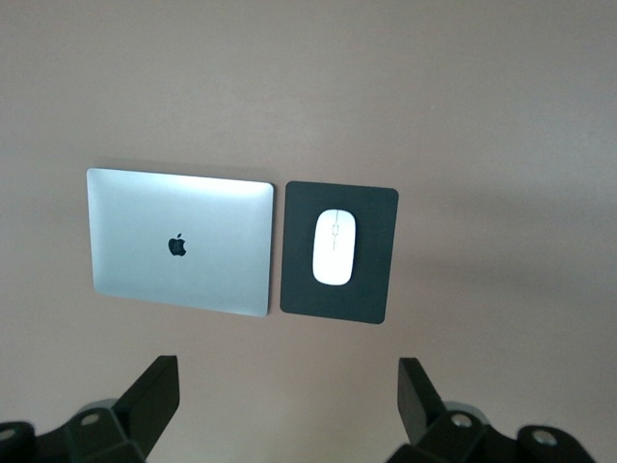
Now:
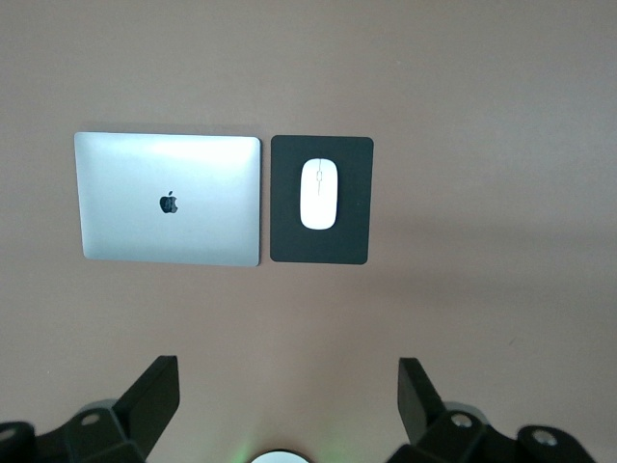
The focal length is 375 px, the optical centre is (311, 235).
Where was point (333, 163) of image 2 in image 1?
[351, 215]
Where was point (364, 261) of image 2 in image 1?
[381, 321]
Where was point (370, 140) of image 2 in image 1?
[395, 192]
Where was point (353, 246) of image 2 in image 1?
[369, 304]
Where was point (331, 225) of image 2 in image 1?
[346, 281]
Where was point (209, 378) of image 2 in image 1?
[213, 422]
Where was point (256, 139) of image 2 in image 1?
[270, 185]
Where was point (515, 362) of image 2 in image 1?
hidden
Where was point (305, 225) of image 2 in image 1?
[317, 279]
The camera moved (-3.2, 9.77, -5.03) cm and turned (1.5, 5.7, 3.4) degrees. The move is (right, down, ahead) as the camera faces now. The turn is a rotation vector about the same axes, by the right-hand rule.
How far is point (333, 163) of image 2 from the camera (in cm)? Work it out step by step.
In image 1: (351, 215)
Lens distortion: small
Without the rotation = (351, 215) rotated by (-1.5, -5.7, -3.4) degrees = (313, 224)
Parallax in y = 224 − 163 = 61 px
Pixels from centre = 224 − 235 = -11 px
Depth = (focal length × move down − pixels from centre × move ahead) ÷ parallax = (375 × 9.77 − (-11) × (-5.03)) ÷ 61 = (3663.75 − 55.33) ÷ 61 = 3608.42 ÷ 61 = 59.2 cm
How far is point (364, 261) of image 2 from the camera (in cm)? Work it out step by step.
In image 1: (381, 321)
Lens distortion: small
Without the rotation = (381, 321) rotated by (-1.5, -5.7, -3.4) degrees = (349, 327)
Parallax in y = 327 − 261 = 66 px
Pixels from centre = 327 − 235 = 92 px
Depth = (focal length × move down − pixels from centre × move ahead) ÷ parallax = (375 × 9.77 − 92 × (-5.03)) ÷ 66 = (3663.75 − (-462.76)) ÷ 66 = 4126.51 ÷ 66 = 62.5 cm
